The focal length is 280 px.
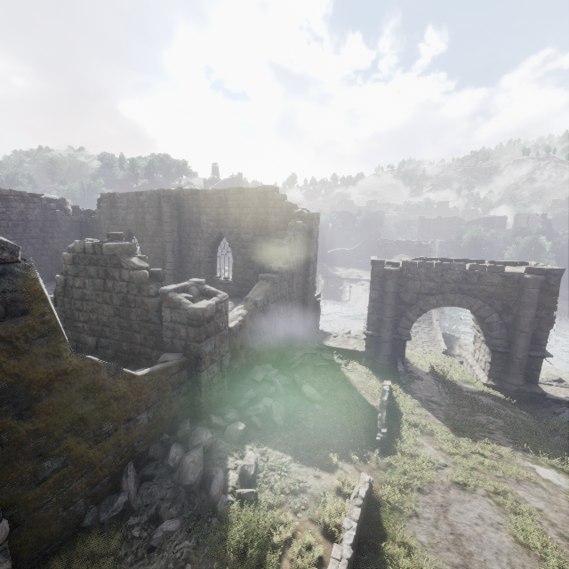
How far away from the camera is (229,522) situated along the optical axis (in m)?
5.65

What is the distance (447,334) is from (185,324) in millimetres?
22657

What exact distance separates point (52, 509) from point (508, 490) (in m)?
9.56

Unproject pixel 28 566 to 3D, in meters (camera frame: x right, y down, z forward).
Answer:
(-4.25, 4.69, 4.73)

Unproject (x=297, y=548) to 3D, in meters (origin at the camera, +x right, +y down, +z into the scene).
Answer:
(0.24, 4.89, 5.28)

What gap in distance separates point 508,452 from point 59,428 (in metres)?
11.0

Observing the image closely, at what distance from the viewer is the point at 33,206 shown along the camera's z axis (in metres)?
20.5

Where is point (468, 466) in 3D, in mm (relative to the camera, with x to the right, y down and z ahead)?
(4711, 4666, 7301)

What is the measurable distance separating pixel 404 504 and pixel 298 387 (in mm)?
5318

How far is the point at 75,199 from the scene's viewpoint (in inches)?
2687

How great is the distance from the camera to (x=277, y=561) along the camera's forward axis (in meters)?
4.83

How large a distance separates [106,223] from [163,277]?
17697 millimetres

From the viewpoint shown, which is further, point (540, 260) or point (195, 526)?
point (540, 260)

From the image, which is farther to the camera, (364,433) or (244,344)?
(244,344)

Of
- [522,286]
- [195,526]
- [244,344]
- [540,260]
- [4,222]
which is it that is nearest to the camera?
[195,526]

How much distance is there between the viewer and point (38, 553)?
4848mm

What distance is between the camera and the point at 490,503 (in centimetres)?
634

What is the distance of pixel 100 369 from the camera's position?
218 inches

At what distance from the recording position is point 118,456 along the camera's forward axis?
19.9 ft

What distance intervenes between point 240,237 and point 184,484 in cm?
1392

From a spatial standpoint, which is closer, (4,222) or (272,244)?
(272,244)

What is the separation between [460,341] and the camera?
2252cm

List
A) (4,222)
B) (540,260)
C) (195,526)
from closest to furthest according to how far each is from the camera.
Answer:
(195,526)
(4,222)
(540,260)
